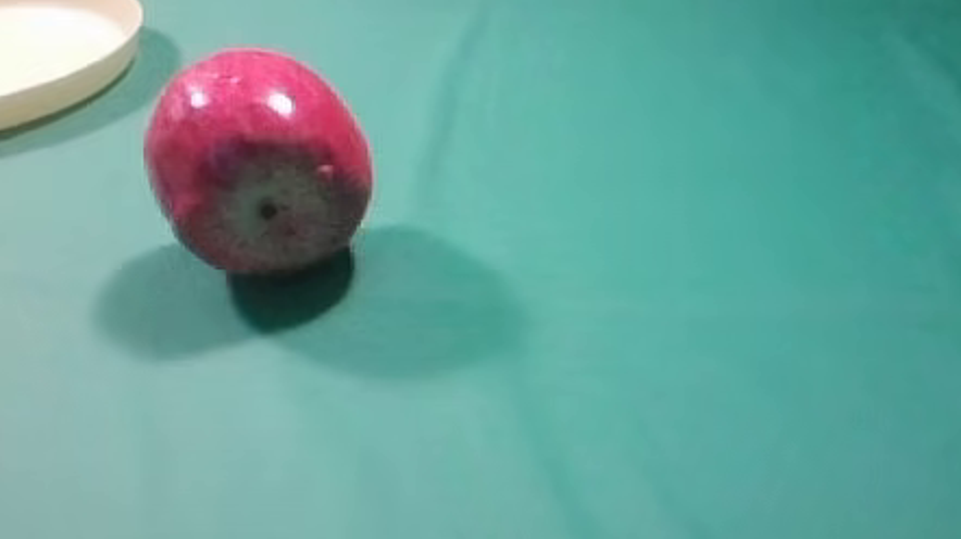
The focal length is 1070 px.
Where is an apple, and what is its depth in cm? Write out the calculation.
Location: (257, 157)
Edge pixels: (206, 59), (309, 265)
Size in the image = √((309 − 206)² + (265 − 59)²) = 230 px
Physical size ≈ 7.9 cm
Depth = focal length × physical size / size in the image = 1070 × 7.9 / 230 = 36.8 cm
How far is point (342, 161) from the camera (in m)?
0.378
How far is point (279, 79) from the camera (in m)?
0.374
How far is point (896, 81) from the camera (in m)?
0.548
